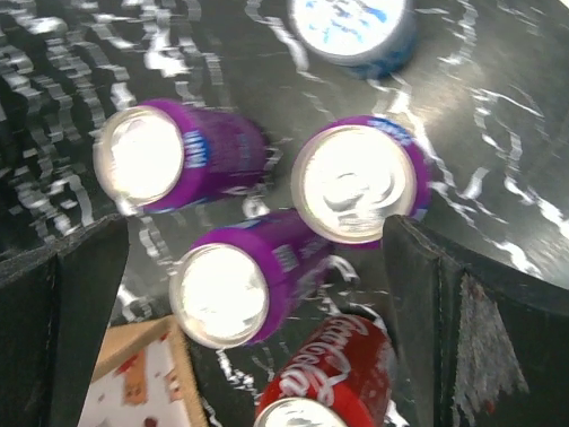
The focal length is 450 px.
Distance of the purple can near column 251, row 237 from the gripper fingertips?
about 8.3 cm

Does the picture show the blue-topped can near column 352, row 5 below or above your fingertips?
above

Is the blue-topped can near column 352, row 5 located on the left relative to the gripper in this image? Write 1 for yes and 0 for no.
0

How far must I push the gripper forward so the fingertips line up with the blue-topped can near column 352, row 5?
about 14.1 cm

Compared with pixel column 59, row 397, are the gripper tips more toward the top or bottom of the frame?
top

